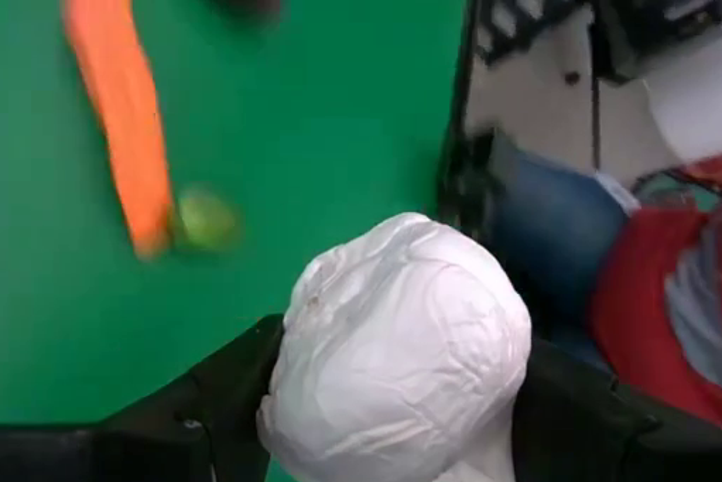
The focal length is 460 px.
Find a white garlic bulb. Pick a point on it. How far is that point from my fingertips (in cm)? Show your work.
Where the fingertips would meet: at (371, 338), depth ≈ 11.0 cm
White garlic bulb: at (396, 352), depth ≈ 7.6 cm
Forward = object depth - fingertip depth = 7.6 - 11.0 = -3.4 cm
Right of the fingertips ≈ 0.1 cm
Down from the fingertips ≈ -0.4 cm
Distance = √(forward² + right² + down²) = √((-3.4)² + 0.1² + (-0.4)²) = 3.4 cm
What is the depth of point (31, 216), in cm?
20.8
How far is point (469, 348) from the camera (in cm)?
7.6
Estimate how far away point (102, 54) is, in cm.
20.6
